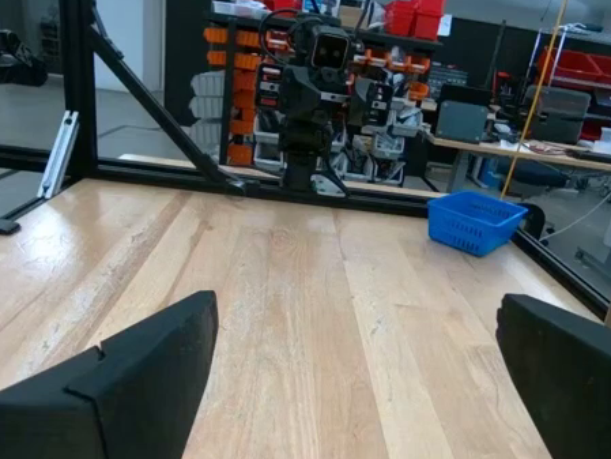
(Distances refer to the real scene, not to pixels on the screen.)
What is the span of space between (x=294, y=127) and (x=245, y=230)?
0.201 metres

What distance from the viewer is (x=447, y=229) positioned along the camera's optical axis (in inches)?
25.96

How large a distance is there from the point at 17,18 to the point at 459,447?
17.345 ft

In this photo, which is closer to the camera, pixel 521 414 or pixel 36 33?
pixel 521 414

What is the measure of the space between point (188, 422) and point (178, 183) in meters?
0.696

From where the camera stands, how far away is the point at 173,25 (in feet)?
10.818

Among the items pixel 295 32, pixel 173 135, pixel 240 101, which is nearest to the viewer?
pixel 295 32

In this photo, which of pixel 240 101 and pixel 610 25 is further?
pixel 610 25

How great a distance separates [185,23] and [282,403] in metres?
3.489

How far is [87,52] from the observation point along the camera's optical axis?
674 millimetres

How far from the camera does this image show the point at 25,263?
18.28 inches

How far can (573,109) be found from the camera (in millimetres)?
2404

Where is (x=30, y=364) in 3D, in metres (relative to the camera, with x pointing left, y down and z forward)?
(0.207, 0.102, 0.331)

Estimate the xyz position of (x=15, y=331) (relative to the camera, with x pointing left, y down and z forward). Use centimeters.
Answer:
(23.9, 8.4, 36.3)

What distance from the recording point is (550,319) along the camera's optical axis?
85 millimetres

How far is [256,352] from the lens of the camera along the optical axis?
0.379m

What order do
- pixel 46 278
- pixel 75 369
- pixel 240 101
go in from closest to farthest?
pixel 75 369 < pixel 46 278 < pixel 240 101

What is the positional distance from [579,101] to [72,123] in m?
2.593

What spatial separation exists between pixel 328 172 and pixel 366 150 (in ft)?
5.585

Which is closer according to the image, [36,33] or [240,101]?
[240,101]

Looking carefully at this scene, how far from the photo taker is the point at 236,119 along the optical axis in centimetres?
263.6

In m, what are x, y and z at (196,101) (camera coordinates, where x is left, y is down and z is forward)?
(0.667, -0.783, 2.709)

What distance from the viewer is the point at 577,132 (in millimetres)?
2424
